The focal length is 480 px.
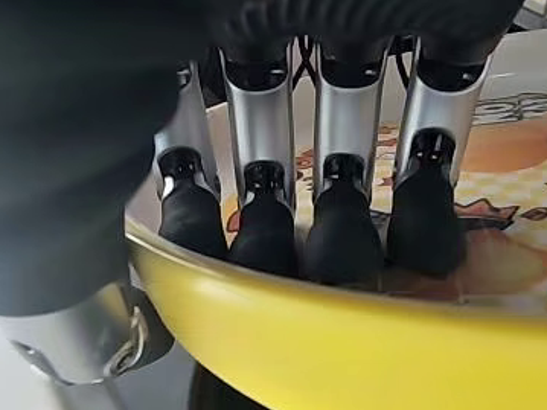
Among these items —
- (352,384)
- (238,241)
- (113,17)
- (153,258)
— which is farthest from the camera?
(238,241)

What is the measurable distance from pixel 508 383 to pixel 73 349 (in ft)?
0.27

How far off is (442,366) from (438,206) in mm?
71

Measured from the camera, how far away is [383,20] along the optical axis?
0.08 metres

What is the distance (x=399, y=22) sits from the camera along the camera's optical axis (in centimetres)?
8.2

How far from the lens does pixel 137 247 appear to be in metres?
0.10

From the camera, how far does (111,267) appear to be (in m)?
0.09

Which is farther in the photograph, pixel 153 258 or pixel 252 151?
pixel 252 151

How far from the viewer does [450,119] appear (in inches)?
4.94

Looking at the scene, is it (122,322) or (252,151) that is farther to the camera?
(252,151)

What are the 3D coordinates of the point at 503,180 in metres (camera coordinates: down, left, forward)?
(-0.009, -0.089, 0.184)

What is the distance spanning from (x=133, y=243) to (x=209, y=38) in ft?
0.16

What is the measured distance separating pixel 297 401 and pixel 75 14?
7.1cm

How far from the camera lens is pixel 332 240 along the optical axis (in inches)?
4.91

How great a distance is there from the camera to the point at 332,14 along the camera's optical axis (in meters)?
0.08

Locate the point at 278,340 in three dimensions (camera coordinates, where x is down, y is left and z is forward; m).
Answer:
(0.025, -0.001, 0.086)

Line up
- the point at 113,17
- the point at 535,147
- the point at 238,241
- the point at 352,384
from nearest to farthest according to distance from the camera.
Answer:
1. the point at 113,17
2. the point at 352,384
3. the point at 238,241
4. the point at 535,147

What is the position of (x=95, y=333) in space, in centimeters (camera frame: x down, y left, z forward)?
(2.7, 3.7, 10.0)

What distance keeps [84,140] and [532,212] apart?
0.15 m

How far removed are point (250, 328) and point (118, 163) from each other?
39 millimetres

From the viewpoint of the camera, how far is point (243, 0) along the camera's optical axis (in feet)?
0.22

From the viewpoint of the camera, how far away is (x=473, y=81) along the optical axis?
123 mm
